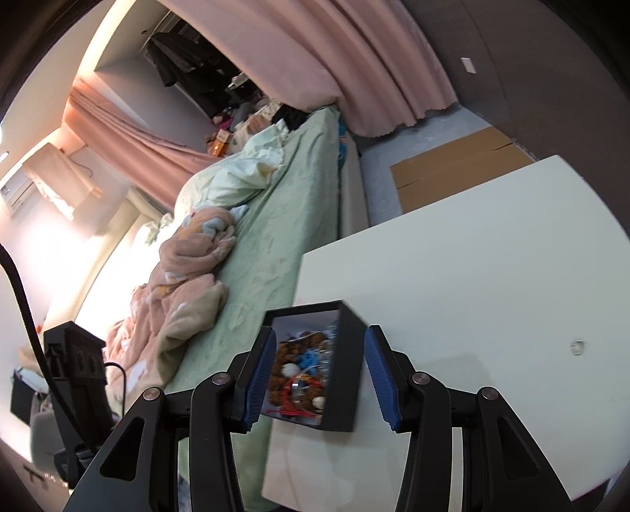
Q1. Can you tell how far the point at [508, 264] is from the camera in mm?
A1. 185

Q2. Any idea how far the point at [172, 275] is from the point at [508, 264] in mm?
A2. 644

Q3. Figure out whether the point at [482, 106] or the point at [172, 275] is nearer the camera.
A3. point at [172, 275]

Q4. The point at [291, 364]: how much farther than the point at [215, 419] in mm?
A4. 188

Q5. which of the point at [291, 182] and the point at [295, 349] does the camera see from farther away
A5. point at [291, 182]

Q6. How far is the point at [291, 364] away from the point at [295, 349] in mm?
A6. 21

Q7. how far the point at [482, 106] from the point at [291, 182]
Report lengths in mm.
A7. 1185

